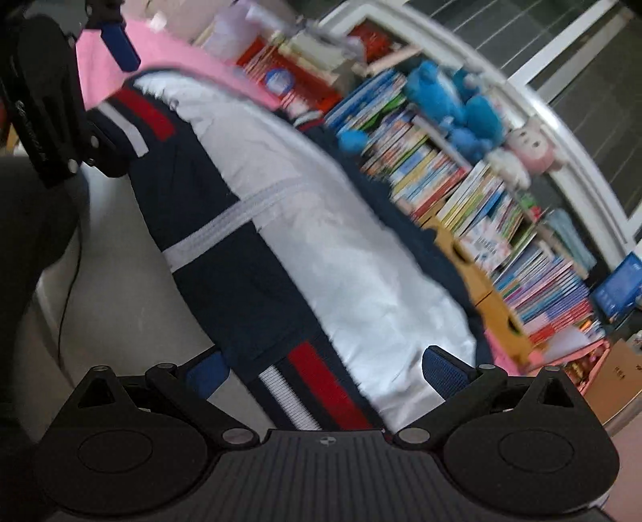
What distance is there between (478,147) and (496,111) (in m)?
0.12

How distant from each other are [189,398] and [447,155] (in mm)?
771

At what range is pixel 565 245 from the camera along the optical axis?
64.2 centimetres

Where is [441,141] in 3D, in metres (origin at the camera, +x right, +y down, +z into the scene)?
(0.282, -0.336, 0.662)

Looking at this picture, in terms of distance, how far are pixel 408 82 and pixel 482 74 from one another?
202mm

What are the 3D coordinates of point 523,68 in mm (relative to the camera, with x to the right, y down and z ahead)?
(609, -650, 617)

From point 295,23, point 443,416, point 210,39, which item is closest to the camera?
point 443,416

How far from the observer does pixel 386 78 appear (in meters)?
0.63

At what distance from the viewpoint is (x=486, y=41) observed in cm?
70.5

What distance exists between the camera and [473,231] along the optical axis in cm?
66.1

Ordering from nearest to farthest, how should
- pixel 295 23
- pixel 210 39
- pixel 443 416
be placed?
pixel 443 416
pixel 210 39
pixel 295 23

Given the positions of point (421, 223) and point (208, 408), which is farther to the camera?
point (421, 223)

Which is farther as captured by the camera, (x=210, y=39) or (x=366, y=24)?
(x=366, y=24)

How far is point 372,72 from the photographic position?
636mm

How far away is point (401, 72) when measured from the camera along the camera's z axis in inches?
24.82

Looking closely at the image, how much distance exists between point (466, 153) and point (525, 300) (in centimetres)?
41.1

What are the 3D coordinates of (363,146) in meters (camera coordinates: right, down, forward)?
(0.086, -0.319, 0.689)

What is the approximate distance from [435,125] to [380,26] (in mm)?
490

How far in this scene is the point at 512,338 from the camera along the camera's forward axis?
0.66 meters

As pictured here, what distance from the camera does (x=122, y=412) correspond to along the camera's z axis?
0.05m

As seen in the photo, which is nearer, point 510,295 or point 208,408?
point 208,408

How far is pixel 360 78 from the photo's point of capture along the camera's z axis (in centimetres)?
65.5

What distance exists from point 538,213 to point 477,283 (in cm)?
31.0
